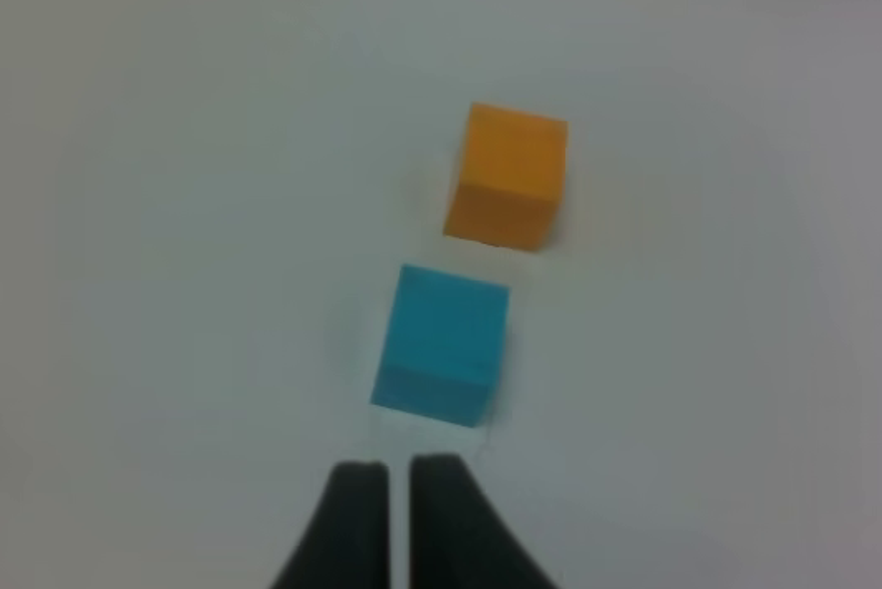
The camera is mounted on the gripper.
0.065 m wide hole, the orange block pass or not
Yes

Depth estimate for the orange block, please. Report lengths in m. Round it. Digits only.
0.39

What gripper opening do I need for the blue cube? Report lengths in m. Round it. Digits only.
0.04

